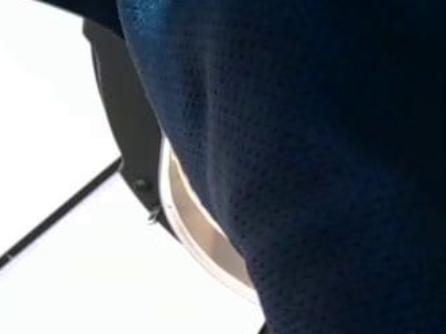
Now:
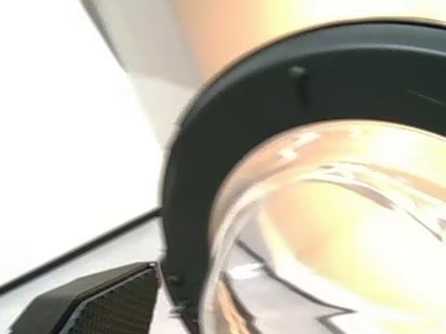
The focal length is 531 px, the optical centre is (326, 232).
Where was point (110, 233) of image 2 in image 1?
[104, 171]
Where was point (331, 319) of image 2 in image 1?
hidden
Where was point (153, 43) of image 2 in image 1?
out of view
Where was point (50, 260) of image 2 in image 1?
[54, 210]
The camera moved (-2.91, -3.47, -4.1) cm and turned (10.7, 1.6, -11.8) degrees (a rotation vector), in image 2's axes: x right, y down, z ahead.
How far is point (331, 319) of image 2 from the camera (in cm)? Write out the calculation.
Match in image 1: hidden, so can't triangulate
Depth ≈ 40.8 cm
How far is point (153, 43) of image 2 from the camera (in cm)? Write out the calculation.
Match in image 1: out of view, so can't triangulate
Depth ≈ 118.5 cm
